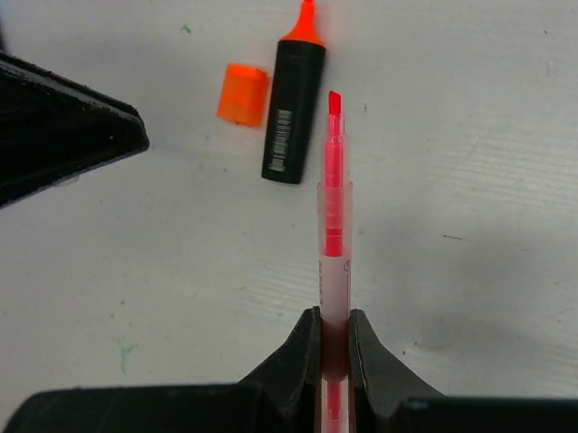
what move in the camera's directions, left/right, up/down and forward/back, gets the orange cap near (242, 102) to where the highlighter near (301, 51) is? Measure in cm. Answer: right 3.5, up 1.9 and back 2.0
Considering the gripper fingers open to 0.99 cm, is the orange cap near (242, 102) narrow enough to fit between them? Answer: no
